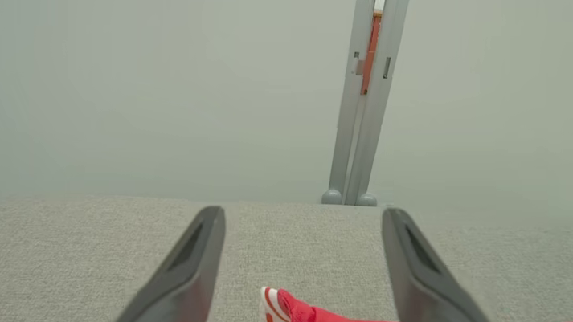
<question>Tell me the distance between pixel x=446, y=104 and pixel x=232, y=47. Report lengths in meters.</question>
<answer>0.392m</answer>
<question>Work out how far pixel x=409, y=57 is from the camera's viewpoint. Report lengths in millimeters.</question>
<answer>691mm</answer>
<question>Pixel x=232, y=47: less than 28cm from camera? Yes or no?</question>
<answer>no</answer>
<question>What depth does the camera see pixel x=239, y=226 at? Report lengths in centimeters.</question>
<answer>38.9cm</answer>
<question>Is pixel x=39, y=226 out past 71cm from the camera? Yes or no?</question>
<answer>no</answer>
